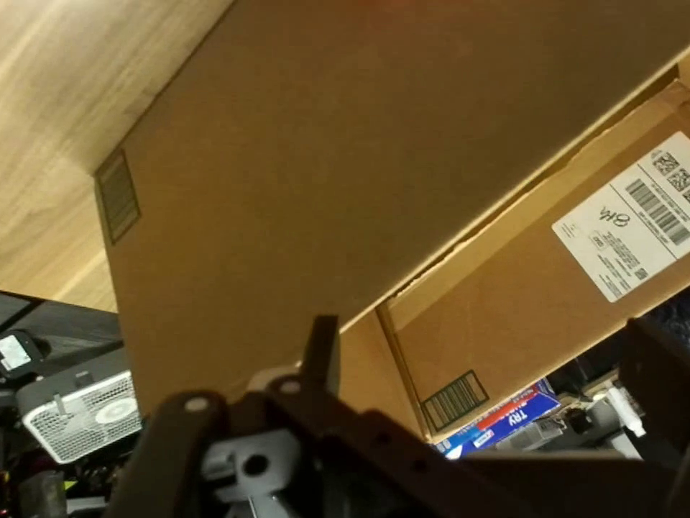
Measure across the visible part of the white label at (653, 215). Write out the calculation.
Physical size ≈ 9.9 cm
Edges: (622, 172), (683, 256)
Apparent size = √((683 − 622)² + (256 − 172)²) = 104 px
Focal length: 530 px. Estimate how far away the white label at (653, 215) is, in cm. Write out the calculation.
Distance = focal length × physical size / apparent size = 530 × 9.9 / 104 = 50.5 cm
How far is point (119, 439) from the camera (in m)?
2.376
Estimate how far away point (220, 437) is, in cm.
10.4
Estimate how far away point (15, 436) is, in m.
2.094
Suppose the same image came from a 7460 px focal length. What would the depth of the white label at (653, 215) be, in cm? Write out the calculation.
Distance = focal length × physical size / apparent size = 7460 × 9.9 / 104 = 710.1 cm
